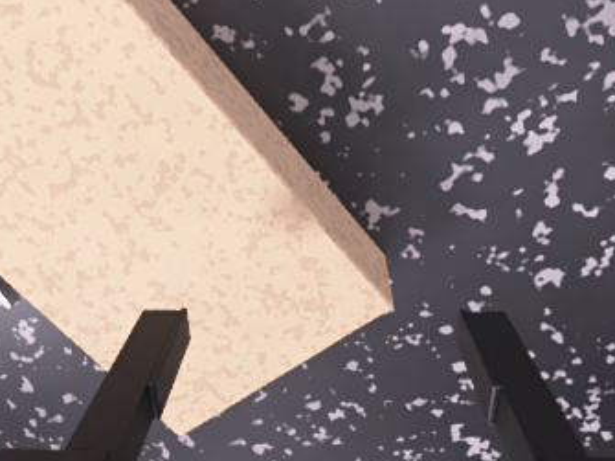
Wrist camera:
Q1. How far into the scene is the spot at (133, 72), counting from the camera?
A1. 5.0 inches

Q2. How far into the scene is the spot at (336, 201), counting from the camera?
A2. 6.9 inches

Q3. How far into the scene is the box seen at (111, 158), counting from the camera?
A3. 5.5 inches

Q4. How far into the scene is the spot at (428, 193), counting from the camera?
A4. 6.9 inches

